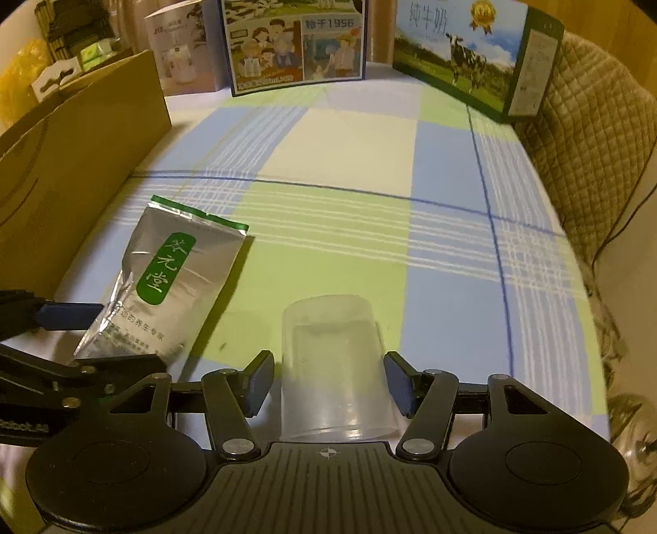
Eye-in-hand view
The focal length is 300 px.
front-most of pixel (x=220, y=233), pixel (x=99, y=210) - pixel (x=220, y=233)
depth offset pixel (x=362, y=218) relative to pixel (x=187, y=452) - 19.1 cm
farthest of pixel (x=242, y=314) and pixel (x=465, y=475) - pixel (x=242, y=314)
